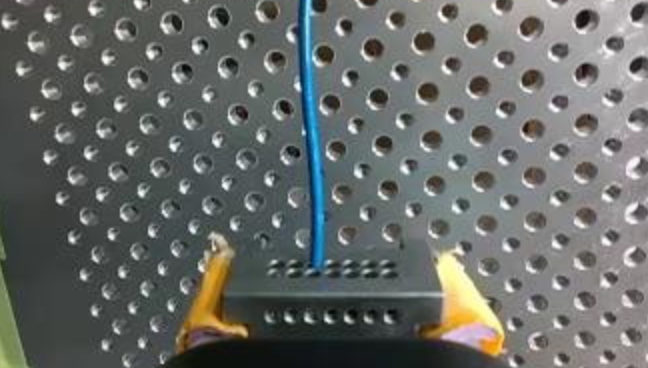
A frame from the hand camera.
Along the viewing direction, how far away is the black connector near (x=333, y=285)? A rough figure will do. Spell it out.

Four inches.

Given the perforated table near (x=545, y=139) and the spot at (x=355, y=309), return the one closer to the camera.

The spot at (x=355, y=309).

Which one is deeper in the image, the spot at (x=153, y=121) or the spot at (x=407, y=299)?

The spot at (x=153, y=121).

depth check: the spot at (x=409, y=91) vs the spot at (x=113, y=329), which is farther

The spot at (x=113, y=329).

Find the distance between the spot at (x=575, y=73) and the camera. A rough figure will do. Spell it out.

Nine inches.

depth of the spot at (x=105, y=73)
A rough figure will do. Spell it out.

Ten inches.

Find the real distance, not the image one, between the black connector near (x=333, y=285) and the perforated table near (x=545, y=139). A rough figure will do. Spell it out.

Seven inches.

